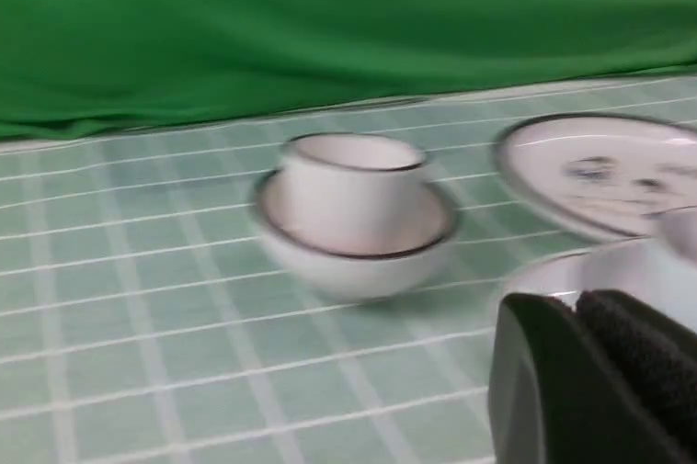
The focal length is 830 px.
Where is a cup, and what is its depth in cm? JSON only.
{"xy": [351, 171], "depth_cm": 41.7}
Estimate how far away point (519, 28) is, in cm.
73.8
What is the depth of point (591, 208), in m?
0.550
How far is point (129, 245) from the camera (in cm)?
51.4
